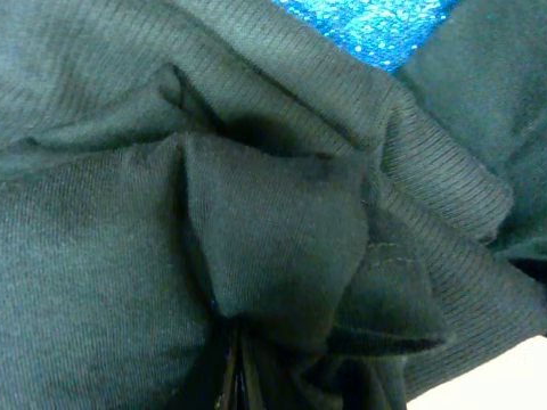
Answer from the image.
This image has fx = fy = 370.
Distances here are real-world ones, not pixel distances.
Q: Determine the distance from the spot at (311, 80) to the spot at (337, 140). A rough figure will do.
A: 19 mm
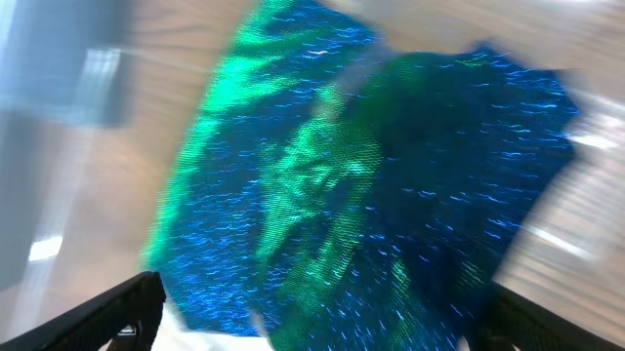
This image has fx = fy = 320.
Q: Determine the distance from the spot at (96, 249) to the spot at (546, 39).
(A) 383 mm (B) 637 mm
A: (A)
